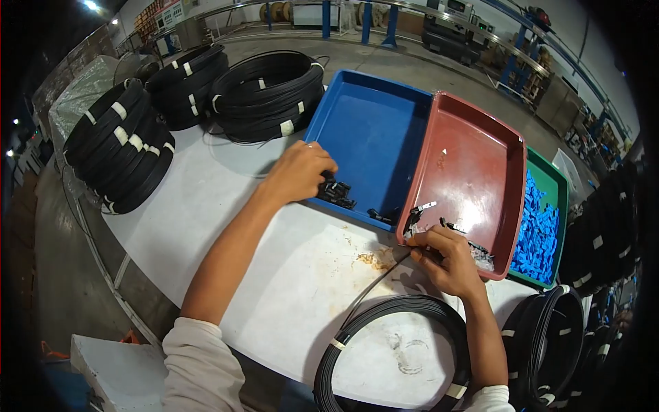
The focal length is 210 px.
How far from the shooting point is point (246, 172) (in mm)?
448

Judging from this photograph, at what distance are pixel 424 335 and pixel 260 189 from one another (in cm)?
36.9

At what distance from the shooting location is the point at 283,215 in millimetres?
399

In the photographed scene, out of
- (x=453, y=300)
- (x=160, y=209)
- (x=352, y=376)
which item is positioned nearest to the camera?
(x=352, y=376)

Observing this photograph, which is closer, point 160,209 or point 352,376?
point 352,376

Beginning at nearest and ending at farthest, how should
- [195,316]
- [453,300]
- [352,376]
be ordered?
1. [195,316]
2. [352,376]
3. [453,300]

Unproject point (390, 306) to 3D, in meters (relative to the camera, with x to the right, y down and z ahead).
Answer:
(0.093, 0.146, 0.279)

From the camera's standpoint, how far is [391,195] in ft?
1.302

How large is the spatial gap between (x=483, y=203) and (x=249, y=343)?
0.526 meters

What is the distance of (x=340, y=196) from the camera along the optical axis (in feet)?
1.332

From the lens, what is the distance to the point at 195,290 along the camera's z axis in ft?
0.767

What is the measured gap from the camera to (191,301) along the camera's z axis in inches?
8.93

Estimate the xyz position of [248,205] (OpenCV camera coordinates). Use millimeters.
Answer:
(-118, -4, 302)

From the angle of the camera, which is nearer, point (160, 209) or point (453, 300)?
point (453, 300)

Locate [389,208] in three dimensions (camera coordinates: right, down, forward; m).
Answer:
(0.118, 0.000, 0.391)

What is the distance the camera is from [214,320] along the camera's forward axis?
0.239 meters

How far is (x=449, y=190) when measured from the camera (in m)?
0.379

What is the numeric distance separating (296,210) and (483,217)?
0.396 meters

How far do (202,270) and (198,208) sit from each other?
8.12 inches

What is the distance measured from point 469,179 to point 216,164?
0.589 metres

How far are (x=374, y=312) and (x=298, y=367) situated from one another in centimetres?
15.4

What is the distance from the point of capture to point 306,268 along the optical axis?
35.2 centimetres
